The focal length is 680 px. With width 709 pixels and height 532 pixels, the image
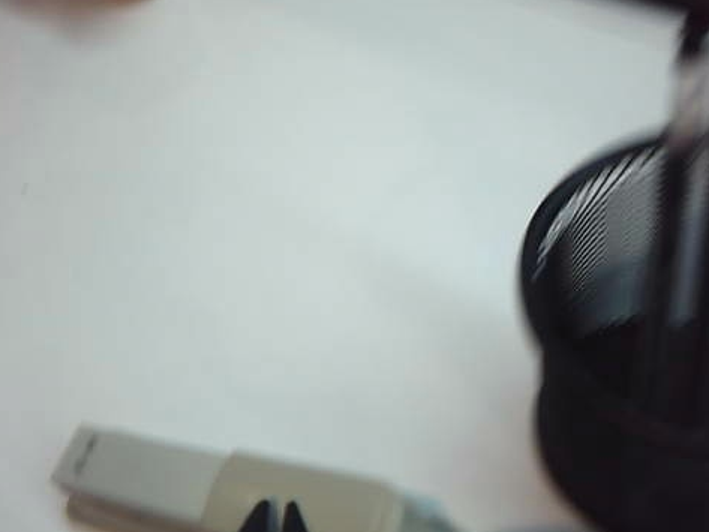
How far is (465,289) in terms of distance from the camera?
0.295 metres

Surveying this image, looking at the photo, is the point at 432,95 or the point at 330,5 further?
the point at 330,5

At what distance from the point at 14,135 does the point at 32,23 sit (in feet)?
0.433

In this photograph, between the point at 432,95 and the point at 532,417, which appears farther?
the point at 432,95

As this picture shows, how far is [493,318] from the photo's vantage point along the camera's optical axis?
0.285m

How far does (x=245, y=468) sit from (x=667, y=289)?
0.136 metres

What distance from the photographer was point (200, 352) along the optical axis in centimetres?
31.1

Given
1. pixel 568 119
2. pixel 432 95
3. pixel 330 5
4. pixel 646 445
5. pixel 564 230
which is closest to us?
pixel 646 445

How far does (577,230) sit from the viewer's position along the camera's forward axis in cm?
19.6

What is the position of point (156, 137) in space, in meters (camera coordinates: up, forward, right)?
(0.077, 0.406, -0.119)

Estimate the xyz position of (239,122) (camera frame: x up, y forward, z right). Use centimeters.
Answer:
(8.4, 39.4, -6.7)

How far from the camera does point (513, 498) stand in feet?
0.804

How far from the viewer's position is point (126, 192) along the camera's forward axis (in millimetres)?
385

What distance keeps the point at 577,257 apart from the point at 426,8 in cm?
25.4

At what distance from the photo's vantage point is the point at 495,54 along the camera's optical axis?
0.370 m

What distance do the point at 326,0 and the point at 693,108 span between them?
1.013 feet

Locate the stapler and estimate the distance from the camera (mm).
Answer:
[155, 481], 235 mm

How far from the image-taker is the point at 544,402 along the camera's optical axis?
0.806 ft
